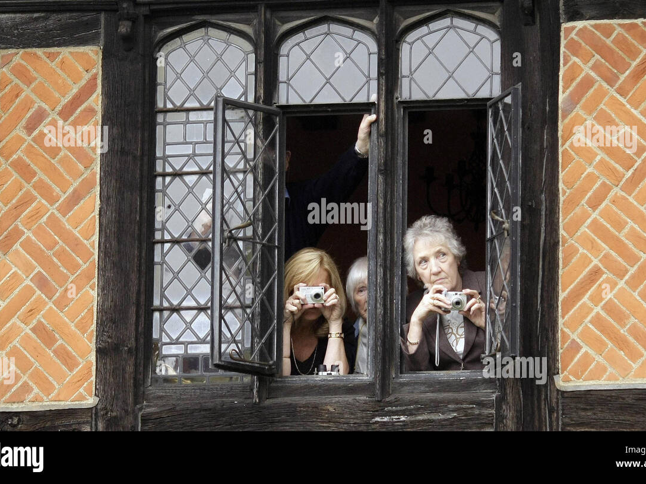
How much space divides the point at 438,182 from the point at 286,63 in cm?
749

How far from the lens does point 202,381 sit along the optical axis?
16645 millimetres

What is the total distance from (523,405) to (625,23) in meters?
2.14

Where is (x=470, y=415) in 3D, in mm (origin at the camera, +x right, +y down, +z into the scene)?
(774, 911, 15902)

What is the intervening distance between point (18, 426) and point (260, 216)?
1739 millimetres

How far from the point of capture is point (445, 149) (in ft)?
79.7

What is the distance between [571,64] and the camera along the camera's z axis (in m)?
16.2

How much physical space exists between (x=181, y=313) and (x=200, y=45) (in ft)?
5.18

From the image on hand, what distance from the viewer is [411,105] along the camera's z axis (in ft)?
54.8

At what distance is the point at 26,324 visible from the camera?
16665 millimetres

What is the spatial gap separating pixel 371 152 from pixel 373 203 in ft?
0.95

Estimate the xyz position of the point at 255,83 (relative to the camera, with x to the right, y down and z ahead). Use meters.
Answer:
(-0.38, -0.88, 16.88)

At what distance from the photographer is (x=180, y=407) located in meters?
16.4

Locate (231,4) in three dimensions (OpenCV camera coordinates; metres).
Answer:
(-0.51, -1.33, 17.00)

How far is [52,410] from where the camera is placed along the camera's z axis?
16430mm

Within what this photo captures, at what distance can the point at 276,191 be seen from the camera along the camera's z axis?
54.5ft

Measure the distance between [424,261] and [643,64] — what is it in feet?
6.10

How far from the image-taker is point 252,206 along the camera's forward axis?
16565 millimetres
